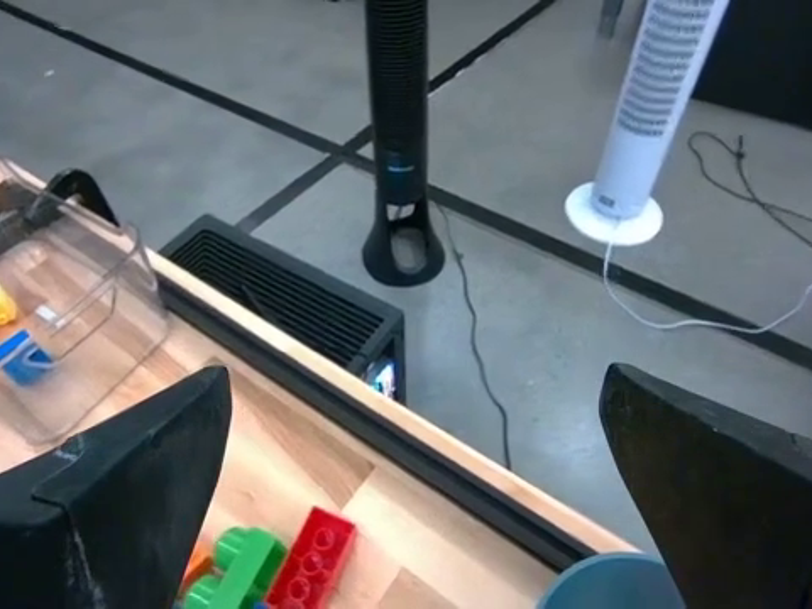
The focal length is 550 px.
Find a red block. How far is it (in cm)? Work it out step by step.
Location: (317, 542)
Edge pixels: (290, 554), (337, 577)
Size in the image = sqrt((337 - 290)^2 + (577 - 554)^2) = 52 px
Actual size ≈ 3.2 cm
Distance from the camera = focal length * actual size / size in the image = 550 * 3.2 / 52 = 33.8 cm
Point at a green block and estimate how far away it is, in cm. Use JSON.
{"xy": [249, 552], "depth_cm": 33.4}
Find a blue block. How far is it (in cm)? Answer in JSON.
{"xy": [27, 366], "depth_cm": 36.4}
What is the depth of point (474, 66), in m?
2.39
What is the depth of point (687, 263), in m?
1.61
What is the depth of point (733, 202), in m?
1.77
